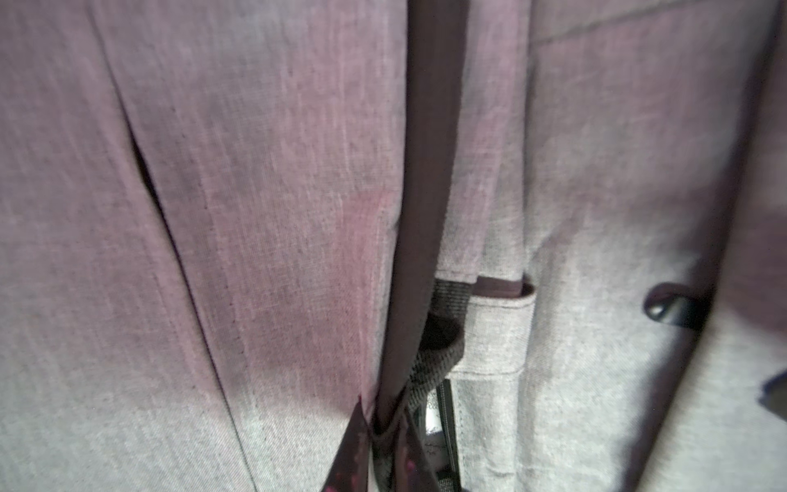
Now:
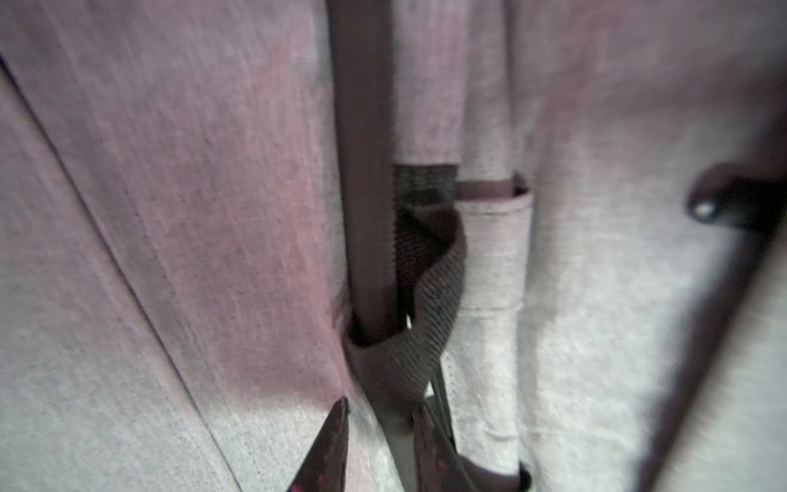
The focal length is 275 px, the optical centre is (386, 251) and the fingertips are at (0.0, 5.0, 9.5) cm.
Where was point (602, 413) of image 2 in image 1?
[585, 453]
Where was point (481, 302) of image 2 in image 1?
[494, 369]
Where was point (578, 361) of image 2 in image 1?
[567, 411]
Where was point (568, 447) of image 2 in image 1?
[557, 481]
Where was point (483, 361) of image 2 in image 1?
[491, 410]
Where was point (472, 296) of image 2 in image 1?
[487, 365]
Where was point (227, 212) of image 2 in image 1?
[305, 303]
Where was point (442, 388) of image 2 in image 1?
[452, 429]
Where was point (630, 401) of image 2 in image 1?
[607, 443]
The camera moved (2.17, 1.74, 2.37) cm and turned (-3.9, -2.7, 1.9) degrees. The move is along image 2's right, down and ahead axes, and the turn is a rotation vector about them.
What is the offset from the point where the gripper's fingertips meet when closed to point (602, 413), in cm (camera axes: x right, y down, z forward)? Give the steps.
Same point in image 1: (585, 453)
Lens distortion: small, but non-square pixels can throw off triangulation
Depth by eye: about 9.3 cm
Right of the camera: about 7.4 cm
Down from the camera: about 5.1 cm
Offset = (right, down, depth) - fingertips = (7.4, 5.1, 9.3) - (0.0, 5.0, 9.5) = (7.4, 0.1, -0.2) cm
If I closed now, would that point be between the fingertips? no
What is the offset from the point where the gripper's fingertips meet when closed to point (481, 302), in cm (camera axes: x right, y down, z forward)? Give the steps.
Same point in image 1: (494, 369)
Lens distortion: small, but non-square pixels can throw off triangulation
Depth by eye: about 8.4 cm
Right of the camera: about 2.9 cm
Down from the camera: about 1.4 cm
Offset = (right, down, depth) - fingertips = (2.9, 1.4, 8.4) - (0.0, 5.0, 9.5) = (2.9, -3.6, -1.1) cm
If I closed now, would that point be between the fingertips? no
